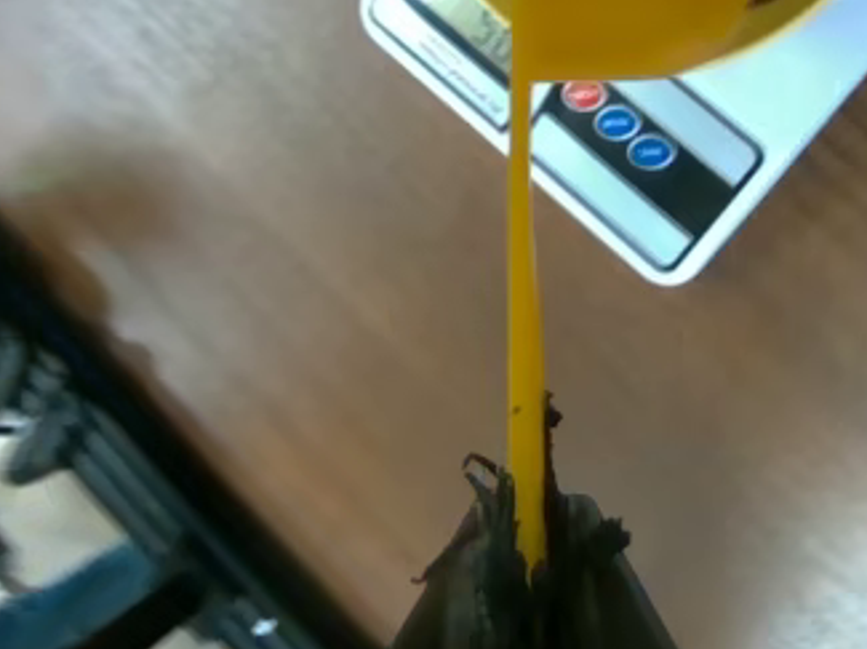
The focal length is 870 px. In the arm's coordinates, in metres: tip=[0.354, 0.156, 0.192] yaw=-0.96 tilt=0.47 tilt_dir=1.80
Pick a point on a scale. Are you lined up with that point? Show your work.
Scale: at (665, 153)
Where the gripper would land: (827, 183)
Gap right in the picture: about -0.048 m
Gap up in the picture: about 0.009 m
Picture right, in the arm's axes = (cos(yaw), sin(yaw)) = (cos(-0.96), sin(-0.96)) = (0.574, -0.819)
Picture up, in the arm's axes = (-sin(yaw), cos(yaw)) = (0.819, 0.574)
Move = gap right * picture right + gap up * picture up = -0.048 * (0.574, -0.819) + 0.009 * (0.819, 0.574) = (-0.020, 0.044) m
New position = tip + move = (0.354, 0.156) + (-0.020, 0.044) = (0.334, 0.200) m
Distance to move = sqrt((-0.020)^2 + 0.044^2) = 0.048 m
Lined up (within 0.02 m)? 0.048 >= 0.02, so no
